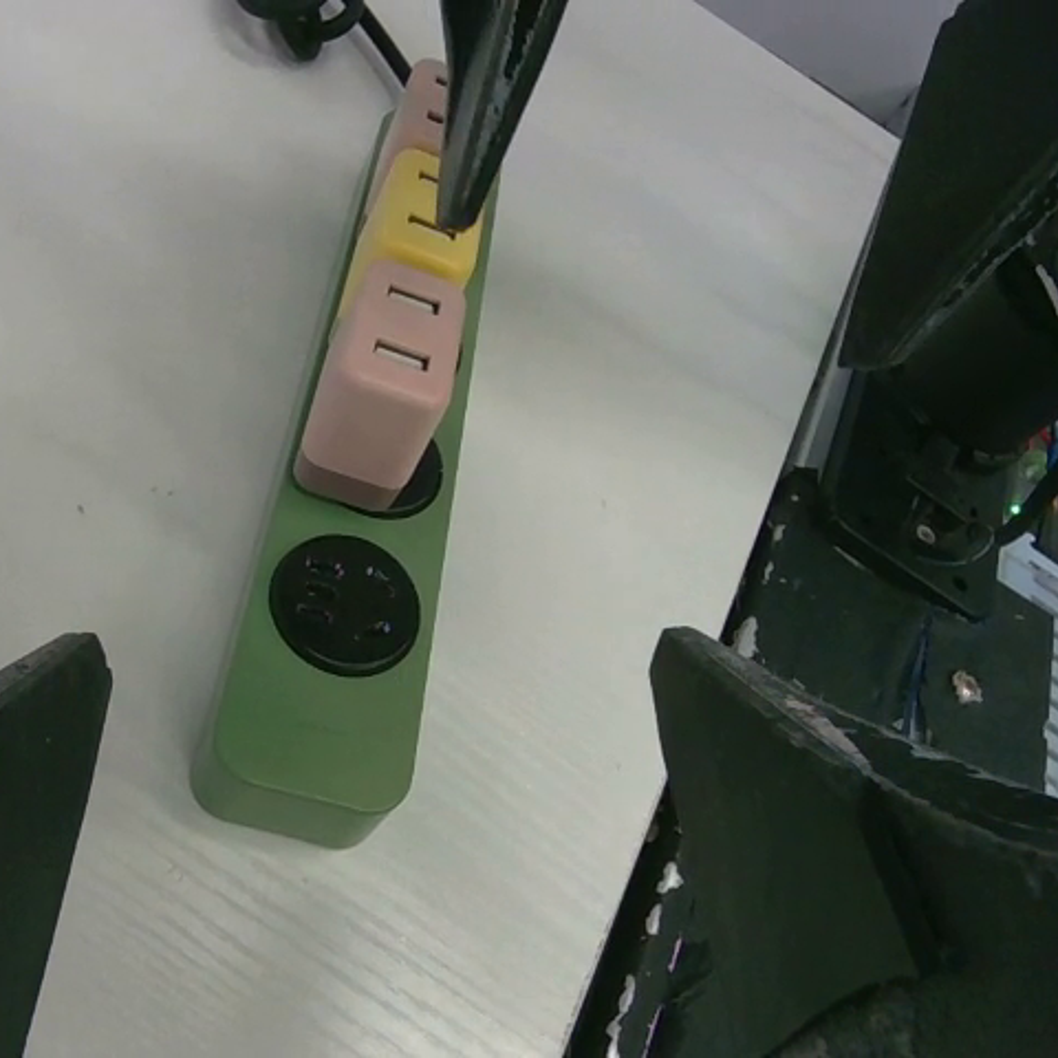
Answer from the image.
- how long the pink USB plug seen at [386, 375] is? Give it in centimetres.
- About 5.6 centimetres, I think.
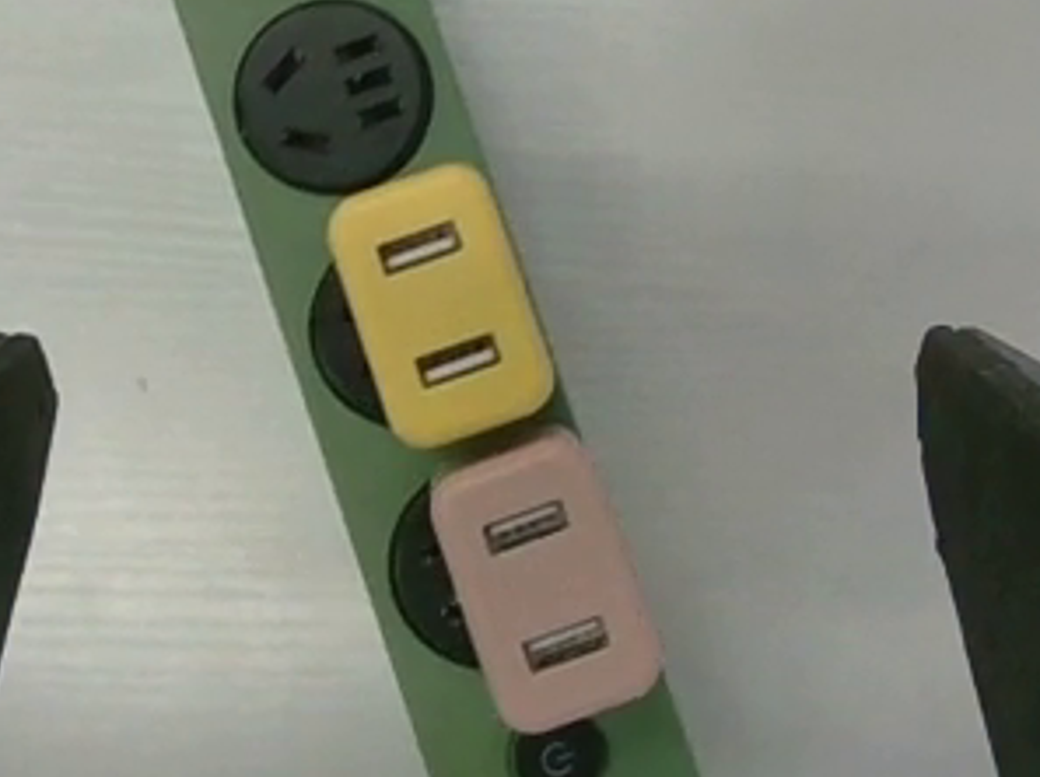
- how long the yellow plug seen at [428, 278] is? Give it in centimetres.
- About 4.0 centimetres, I think.
